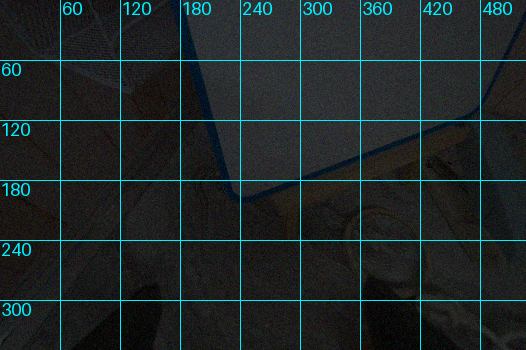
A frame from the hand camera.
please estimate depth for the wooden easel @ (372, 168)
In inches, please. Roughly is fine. 8 inches
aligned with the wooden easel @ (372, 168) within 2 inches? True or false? False
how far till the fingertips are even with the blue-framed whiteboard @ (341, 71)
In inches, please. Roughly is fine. 4 inches
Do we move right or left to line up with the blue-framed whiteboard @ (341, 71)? Right
